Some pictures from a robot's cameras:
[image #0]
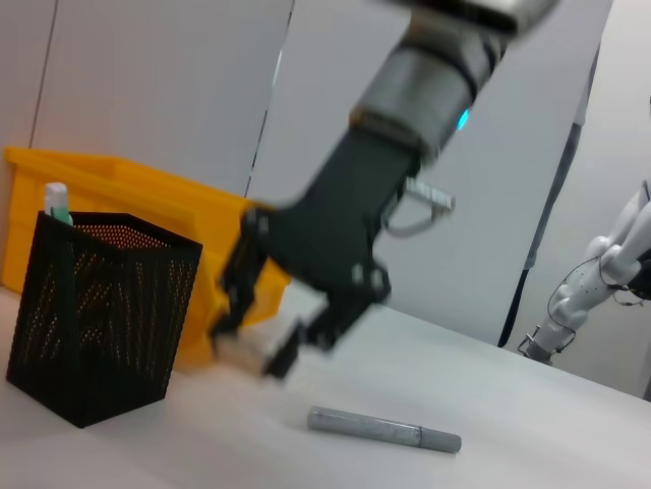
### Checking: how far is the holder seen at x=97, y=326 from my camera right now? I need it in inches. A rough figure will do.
14in

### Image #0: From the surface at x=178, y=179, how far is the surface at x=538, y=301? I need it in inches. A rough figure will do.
82in

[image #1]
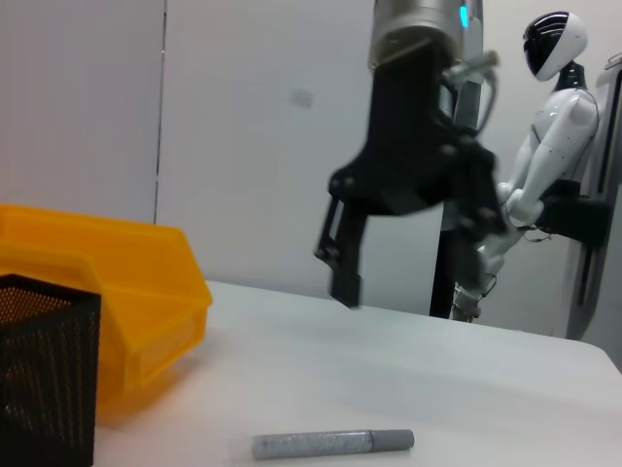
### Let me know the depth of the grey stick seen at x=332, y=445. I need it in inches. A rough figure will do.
16in

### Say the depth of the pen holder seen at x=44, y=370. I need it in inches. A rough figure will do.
12in

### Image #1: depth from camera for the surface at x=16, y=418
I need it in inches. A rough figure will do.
12in

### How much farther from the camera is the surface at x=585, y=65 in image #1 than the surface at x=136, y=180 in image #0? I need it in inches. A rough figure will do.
64in

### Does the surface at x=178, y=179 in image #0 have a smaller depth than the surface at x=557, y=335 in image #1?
yes

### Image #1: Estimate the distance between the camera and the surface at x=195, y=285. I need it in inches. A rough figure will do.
21in

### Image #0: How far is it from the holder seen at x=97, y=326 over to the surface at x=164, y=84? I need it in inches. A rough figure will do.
16in

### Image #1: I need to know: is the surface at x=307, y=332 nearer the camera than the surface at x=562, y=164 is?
yes

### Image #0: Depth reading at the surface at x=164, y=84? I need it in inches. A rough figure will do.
26in

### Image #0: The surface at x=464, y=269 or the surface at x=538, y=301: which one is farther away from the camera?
the surface at x=538, y=301

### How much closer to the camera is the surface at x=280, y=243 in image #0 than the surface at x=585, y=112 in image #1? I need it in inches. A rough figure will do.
53in

